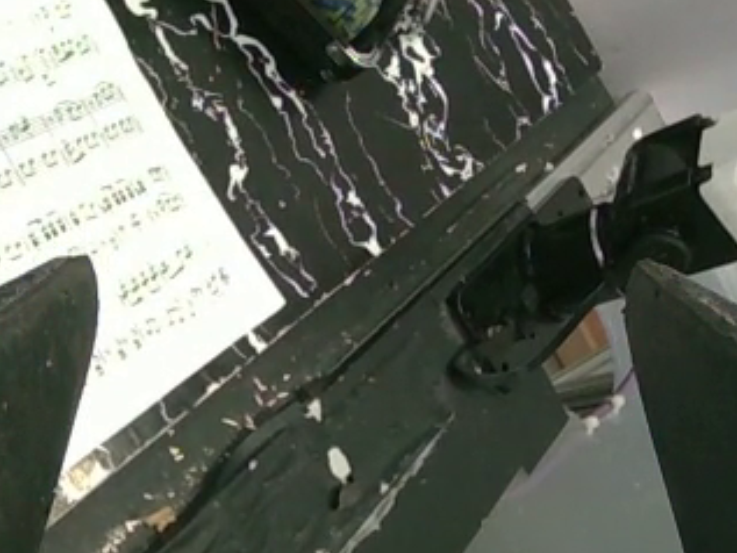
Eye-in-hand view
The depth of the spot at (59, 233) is thirty-eight centimetres.
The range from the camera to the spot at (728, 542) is eleven centimetres.
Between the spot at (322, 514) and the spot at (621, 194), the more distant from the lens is the spot at (621, 194).
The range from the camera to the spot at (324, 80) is fifty-one centimetres.
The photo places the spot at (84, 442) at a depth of thirty-seven centimetres.
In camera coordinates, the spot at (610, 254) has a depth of fifty-five centimetres.
